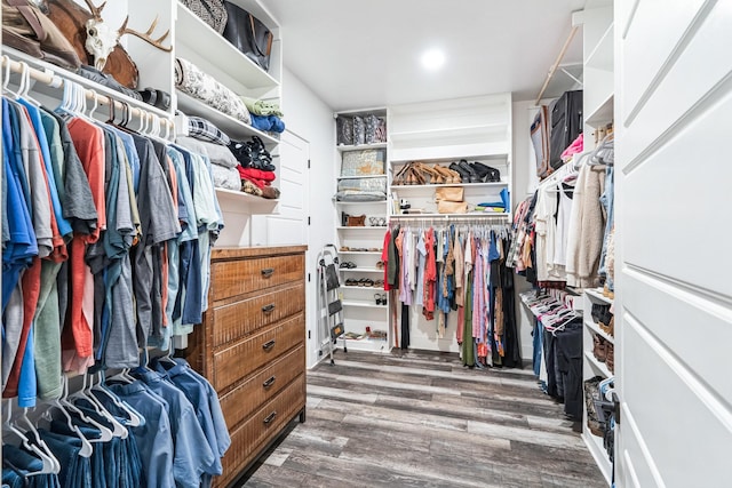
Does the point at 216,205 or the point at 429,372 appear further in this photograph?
the point at 429,372

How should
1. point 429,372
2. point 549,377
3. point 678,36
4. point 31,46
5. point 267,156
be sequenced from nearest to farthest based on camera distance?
point 678,36, point 31,46, point 267,156, point 549,377, point 429,372

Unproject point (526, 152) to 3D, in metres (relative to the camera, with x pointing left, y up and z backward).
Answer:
(-1.74, 0.99, -3.79)

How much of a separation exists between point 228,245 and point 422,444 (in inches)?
70.2

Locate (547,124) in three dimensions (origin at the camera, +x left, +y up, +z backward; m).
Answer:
(-1.65, 1.09, -3.19)

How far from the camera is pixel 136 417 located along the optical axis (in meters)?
1.22

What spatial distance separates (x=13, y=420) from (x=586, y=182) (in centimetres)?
252

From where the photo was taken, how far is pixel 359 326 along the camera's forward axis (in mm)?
4297

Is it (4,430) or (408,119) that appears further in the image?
(408,119)

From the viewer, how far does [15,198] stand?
84 cm

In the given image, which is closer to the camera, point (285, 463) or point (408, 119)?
point (285, 463)

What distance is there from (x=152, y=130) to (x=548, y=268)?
234 centimetres

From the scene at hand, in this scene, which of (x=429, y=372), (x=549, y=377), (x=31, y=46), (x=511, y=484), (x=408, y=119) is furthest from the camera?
(x=408, y=119)

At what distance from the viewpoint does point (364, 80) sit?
10.8 ft

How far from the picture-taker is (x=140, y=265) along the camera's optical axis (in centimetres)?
118

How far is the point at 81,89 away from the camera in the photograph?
3.67ft

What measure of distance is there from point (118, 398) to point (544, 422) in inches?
100

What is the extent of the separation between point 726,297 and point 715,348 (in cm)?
7

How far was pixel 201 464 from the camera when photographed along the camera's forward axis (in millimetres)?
1375

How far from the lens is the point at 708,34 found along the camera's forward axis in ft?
1.43

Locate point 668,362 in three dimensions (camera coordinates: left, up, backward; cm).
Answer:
(-48, -19, -55)

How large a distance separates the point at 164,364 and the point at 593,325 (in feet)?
7.42

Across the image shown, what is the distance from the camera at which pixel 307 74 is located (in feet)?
10.5
